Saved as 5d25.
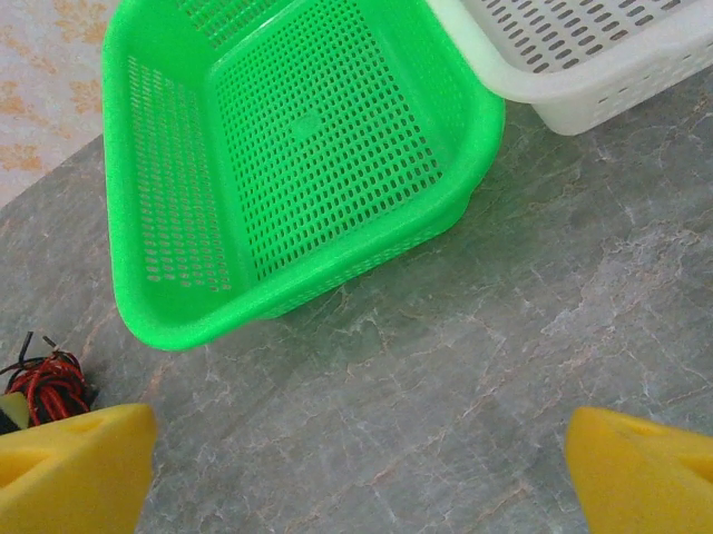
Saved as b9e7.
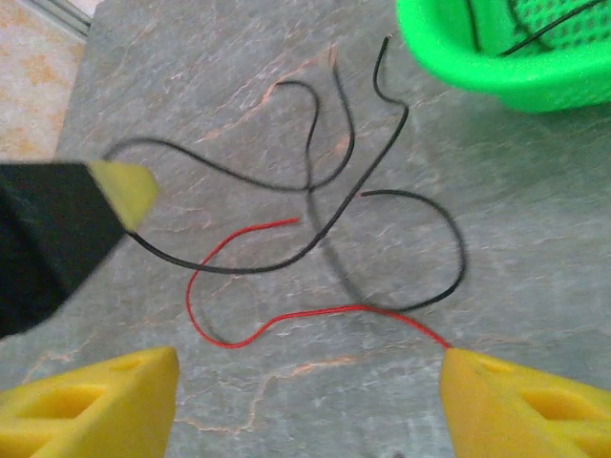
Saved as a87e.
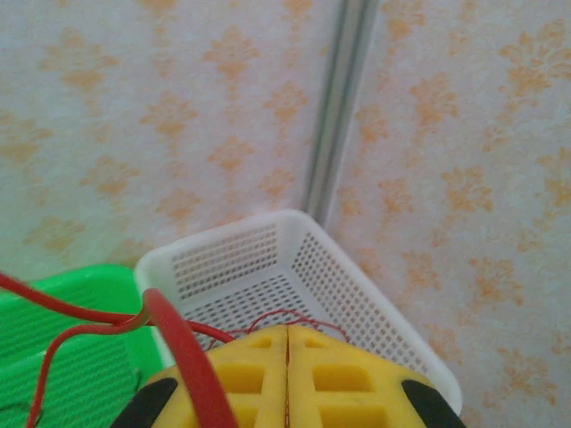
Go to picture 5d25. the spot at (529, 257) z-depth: 27.0 cm
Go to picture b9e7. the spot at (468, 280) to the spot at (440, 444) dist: 9.9 cm
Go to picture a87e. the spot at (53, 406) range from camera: 39.8 cm
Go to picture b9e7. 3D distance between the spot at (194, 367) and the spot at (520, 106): 32.7 cm
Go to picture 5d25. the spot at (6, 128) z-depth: 51.2 cm
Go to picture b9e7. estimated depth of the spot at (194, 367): 33.7 cm
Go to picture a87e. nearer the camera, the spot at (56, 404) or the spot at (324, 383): the spot at (324, 383)
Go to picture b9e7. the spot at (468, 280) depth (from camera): 23.4 cm
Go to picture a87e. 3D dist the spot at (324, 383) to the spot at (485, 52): 31.8 cm
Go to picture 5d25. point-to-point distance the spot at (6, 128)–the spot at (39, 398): 34.4 cm
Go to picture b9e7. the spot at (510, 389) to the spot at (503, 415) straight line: 0.6 cm
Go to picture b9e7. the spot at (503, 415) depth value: 6.5 cm
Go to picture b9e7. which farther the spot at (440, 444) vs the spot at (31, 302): the spot at (440, 444)
